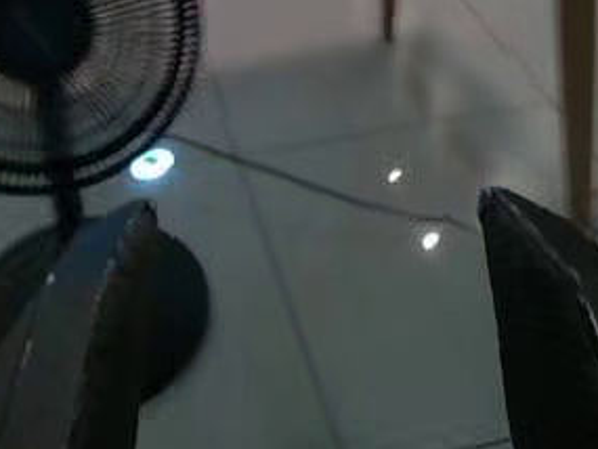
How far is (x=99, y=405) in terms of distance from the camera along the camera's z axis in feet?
0.261

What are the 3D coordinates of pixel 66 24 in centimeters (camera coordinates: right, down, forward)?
(-22.8, -19.7, 80.9)

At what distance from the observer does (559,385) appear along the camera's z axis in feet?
0.290

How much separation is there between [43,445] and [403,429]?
977 millimetres

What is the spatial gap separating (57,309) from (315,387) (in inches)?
38.60

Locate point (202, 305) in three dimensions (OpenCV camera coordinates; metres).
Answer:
(-0.122, 0.099, 1.095)

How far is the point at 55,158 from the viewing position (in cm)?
82.5

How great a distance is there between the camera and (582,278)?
0.292 ft

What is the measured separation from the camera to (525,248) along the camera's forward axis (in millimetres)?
98

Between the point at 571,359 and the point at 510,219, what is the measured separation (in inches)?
0.87

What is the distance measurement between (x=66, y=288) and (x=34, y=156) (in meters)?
0.772

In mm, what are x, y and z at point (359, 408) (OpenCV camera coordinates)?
(70, 210, 1031)

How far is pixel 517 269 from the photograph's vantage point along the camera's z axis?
10.0 centimetres

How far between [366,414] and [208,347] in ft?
0.678

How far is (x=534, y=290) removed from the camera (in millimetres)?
95

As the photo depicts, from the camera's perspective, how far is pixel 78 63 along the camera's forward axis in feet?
2.722

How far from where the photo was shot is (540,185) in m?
1.289
